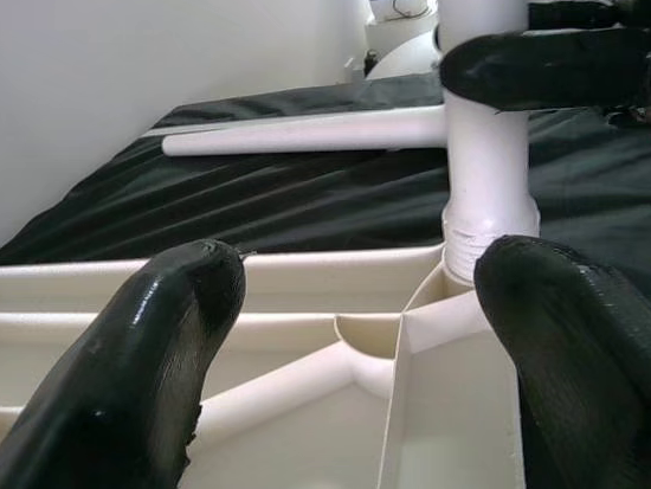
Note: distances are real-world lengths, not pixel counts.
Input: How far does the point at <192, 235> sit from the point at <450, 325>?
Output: 328 mm
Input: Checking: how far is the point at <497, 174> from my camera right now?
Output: 255 mm
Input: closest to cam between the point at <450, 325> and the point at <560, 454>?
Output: the point at <560, 454>
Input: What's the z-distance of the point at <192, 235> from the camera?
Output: 506 mm
